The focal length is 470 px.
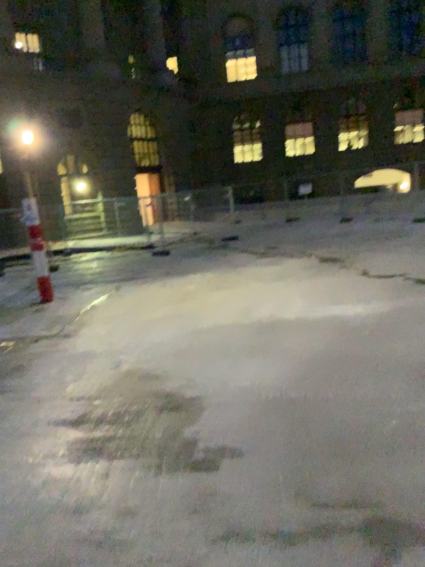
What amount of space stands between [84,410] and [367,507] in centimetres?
239

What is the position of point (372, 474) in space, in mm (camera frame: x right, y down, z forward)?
(904, 1109, 2662)

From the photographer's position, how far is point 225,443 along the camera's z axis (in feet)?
10.4

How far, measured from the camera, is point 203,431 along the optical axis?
11.0 feet

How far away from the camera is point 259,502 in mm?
2514

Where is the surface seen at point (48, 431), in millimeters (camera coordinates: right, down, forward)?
(-1236, 1173, 3582)

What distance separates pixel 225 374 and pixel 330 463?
166cm

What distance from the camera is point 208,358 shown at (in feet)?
15.8

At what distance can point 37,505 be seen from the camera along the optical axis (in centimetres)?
268

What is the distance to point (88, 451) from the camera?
3.23 metres

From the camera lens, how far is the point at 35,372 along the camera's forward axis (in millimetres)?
4863

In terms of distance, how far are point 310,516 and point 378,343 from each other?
107 inches

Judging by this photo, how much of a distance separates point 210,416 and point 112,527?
4.12 feet

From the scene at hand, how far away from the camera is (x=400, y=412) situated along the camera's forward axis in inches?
131

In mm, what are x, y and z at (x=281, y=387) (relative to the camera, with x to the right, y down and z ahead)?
(584, 924, 3957)

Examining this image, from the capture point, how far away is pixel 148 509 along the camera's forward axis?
2.56 m
